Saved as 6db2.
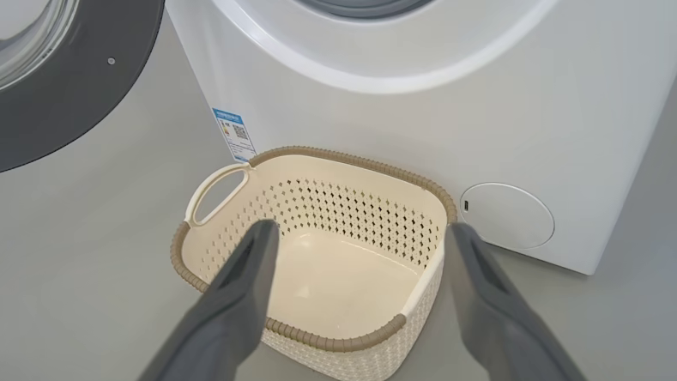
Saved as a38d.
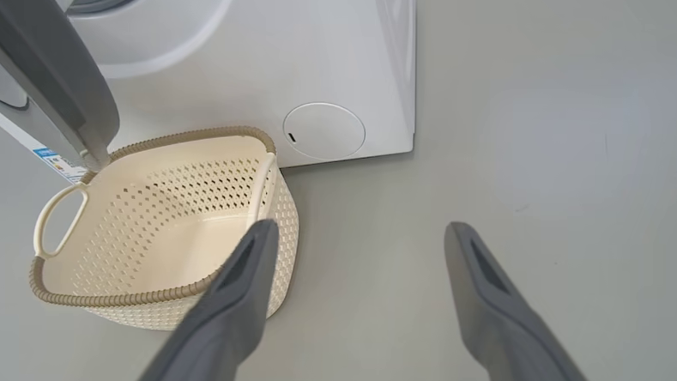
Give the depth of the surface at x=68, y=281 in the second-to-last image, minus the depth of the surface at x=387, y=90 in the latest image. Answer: 16.5 centimeters
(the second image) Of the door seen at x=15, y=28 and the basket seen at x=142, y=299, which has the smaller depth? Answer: the door
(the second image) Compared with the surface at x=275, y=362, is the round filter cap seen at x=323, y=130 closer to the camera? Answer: no
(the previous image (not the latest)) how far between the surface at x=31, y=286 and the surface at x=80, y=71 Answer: 38.3 centimeters
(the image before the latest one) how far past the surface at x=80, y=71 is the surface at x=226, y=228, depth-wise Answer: 8.6 centimeters
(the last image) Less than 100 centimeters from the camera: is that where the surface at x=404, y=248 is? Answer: yes
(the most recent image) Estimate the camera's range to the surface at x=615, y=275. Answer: 39.5 centimeters
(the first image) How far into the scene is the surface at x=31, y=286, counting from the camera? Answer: 64.0 centimeters
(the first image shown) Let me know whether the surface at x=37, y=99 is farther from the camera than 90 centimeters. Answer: no
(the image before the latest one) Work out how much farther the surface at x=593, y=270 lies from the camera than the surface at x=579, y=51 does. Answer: 14.9 centimeters
